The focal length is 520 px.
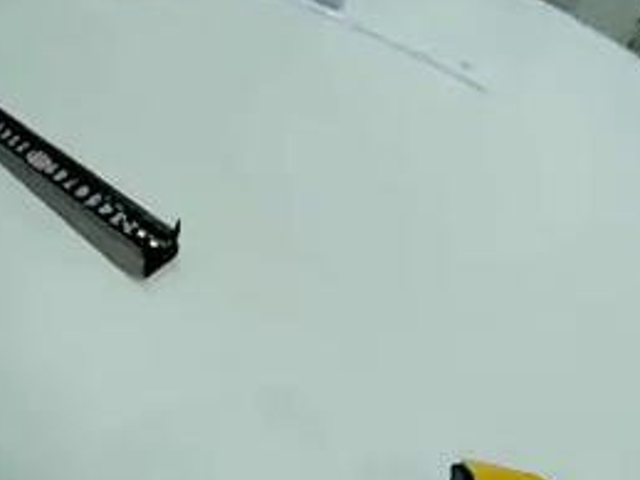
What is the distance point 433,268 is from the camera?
29.5 centimetres

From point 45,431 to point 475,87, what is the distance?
462mm

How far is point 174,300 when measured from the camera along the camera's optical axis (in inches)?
9.27

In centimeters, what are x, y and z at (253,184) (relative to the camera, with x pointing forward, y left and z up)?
(30.5, 3.9, 3.2)

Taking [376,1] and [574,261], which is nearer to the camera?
[574,261]

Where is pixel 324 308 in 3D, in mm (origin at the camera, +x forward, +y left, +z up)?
(256, -3, -33)

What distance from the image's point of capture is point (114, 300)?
0.741ft

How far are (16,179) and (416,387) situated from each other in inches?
9.59

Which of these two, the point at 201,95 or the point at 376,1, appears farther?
the point at 376,1

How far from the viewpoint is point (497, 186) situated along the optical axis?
1.222ft

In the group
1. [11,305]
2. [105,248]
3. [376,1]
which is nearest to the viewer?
[11,305]

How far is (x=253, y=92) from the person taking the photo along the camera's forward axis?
0.379 m

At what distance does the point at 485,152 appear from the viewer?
0.402 metres

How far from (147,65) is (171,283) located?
0.706 feet

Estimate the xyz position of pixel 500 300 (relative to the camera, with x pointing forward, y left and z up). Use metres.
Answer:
(0.292, -0.107, -0.035)

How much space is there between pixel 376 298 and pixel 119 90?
0.230m

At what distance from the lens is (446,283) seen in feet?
0.951

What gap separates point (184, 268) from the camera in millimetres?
249

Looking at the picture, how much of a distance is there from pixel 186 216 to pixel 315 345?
9.9 cm

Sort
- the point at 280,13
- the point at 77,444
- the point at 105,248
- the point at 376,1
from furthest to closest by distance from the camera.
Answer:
the point at 376,1 → the point at 280,13 → the point at 105,248 → the point at 77,444

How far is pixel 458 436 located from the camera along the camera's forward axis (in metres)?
0.226

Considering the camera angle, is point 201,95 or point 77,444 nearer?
point 77,444

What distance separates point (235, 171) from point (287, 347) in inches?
4.80
